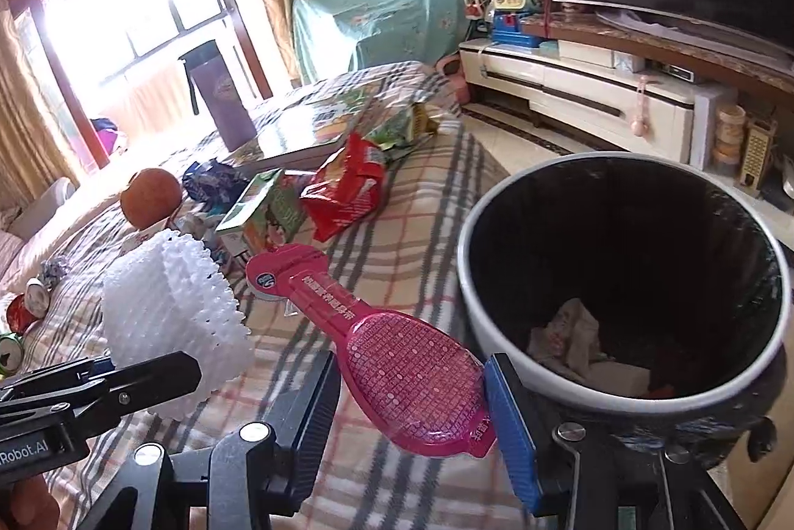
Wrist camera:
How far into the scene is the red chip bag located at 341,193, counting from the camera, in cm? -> 25.7 centimetres
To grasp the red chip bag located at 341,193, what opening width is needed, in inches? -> 3.1 inches
